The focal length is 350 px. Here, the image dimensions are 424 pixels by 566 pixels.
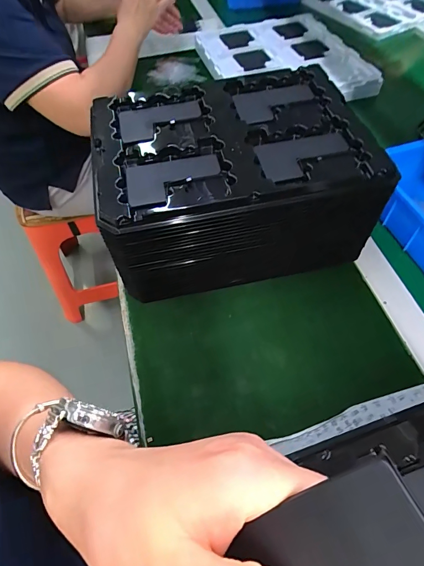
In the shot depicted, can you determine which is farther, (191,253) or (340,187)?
(191,253)

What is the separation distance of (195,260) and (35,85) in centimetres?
40.8

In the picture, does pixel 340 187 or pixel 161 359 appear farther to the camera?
pixel 161 359

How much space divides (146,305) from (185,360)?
87mm

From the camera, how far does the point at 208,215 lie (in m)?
0.33

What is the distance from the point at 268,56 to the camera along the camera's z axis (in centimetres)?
74.7

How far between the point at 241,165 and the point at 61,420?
0.27 meters

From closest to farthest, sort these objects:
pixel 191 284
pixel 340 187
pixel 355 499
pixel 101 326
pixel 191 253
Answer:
pixel 355 499 < pixel 340 187 < pixel 191 253 < pixel 191 284 < pixel 101 326

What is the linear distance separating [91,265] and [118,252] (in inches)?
47.71

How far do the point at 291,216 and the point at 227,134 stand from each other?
0.11 metres

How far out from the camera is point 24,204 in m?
0.84

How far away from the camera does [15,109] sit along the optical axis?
0.60 meters

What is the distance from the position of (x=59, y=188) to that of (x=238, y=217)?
0.62 meters

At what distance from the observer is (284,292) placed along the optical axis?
0.42 m

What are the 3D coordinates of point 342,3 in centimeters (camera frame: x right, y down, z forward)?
(33.5, -71.7, 90.0)

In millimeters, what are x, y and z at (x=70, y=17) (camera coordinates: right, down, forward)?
(-339, -632, 837)

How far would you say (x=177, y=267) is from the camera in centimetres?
39.3

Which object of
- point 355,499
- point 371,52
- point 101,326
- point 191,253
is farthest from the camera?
point 101,326

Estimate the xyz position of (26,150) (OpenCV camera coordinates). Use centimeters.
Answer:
(-37.4, -26.7, 70.6)

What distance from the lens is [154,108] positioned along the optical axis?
16.41 inches

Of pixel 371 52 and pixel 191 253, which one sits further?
pixel 371 52

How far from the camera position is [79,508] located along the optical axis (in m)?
0.15

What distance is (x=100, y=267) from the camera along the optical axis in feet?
4.97
